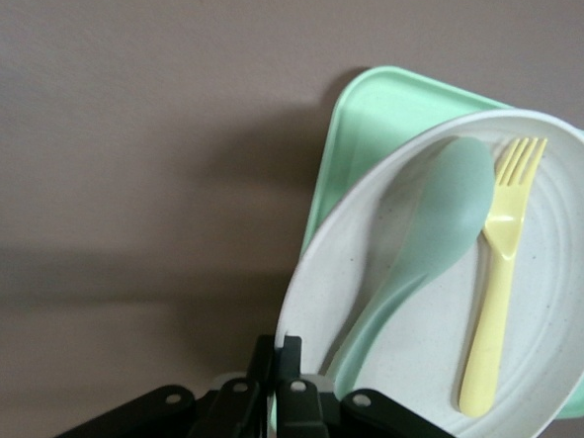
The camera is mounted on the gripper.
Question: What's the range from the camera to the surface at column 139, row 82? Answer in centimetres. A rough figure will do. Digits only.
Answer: 20

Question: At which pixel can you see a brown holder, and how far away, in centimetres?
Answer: Can't see any brown holder

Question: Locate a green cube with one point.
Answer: Not found

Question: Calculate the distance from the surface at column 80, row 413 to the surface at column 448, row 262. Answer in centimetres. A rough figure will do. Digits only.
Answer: 23

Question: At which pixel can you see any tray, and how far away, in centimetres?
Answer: column 378, row 117, 24 cm

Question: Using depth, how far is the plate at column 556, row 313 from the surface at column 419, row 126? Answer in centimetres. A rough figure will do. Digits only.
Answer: 14

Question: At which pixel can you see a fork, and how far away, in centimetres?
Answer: column 494, row 284, 19 cm

